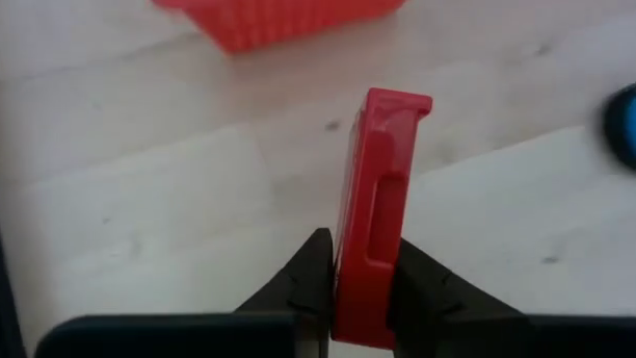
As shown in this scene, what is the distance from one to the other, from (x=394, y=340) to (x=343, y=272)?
21mm

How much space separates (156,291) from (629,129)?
226 mm

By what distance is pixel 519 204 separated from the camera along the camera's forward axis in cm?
15.8

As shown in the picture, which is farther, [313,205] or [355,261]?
[313,205]

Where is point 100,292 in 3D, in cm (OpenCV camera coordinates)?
(-9.1, 4.7, 13.9)

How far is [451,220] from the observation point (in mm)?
155

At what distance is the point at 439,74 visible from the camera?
0.165 meters

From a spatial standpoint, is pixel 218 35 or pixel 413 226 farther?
pixel 413 226

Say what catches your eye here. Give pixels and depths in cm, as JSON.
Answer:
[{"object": "flat red plastic rectangular block", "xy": [376, 211], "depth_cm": 7.9}, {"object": "wooden tabletop", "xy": [143, 201], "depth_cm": 14.6}]

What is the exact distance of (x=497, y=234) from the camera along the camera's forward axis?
0.509 ft

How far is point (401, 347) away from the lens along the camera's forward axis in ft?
0.249

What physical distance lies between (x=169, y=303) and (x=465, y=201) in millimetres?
138

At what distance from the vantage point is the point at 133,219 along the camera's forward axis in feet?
0.475

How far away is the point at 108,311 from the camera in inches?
5.43

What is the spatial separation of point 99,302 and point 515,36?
231mm

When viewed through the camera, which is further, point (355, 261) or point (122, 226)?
point (122, 226)

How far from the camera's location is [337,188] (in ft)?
0.502

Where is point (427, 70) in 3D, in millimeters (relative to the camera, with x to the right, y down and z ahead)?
(54, -53, 165)
